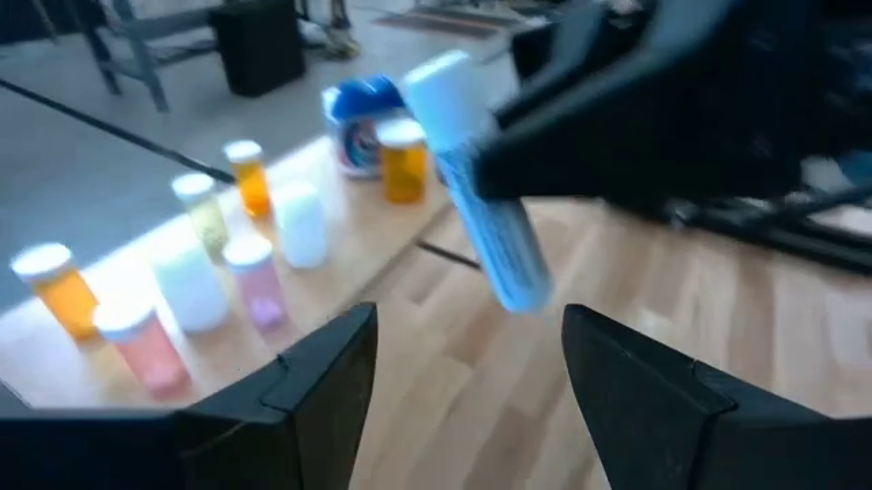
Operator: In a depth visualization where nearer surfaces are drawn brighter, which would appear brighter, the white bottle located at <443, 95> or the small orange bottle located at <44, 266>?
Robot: the white bottle
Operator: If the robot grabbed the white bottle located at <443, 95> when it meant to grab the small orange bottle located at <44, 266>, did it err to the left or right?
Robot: right
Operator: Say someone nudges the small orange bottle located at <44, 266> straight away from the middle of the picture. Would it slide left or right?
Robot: left
